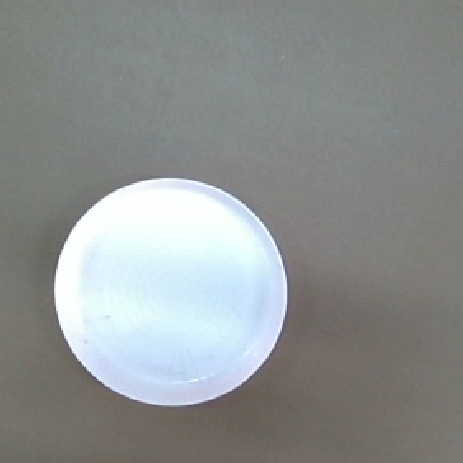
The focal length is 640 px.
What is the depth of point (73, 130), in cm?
50.0
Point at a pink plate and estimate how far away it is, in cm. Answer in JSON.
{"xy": [172, 292], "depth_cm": 52.3}
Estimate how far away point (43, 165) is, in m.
0.51
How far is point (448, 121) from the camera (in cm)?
49.3
